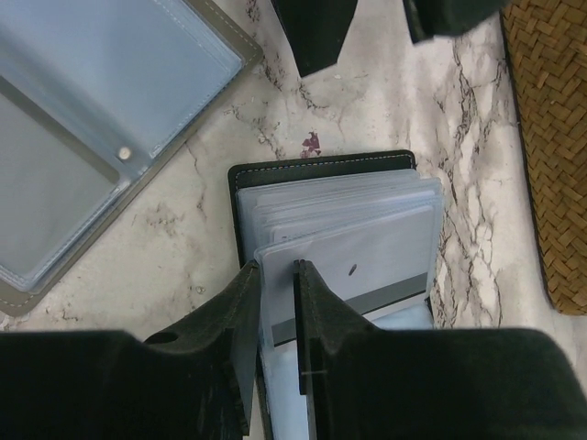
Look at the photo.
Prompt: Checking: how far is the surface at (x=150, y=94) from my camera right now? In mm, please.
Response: 154

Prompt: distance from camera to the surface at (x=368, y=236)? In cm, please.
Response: 16.2

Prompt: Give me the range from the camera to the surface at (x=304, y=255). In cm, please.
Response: 15.4

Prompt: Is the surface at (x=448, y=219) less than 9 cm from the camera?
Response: no

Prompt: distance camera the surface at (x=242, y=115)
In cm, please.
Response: 17.6

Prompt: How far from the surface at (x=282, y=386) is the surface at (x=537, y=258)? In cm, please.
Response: 18.6

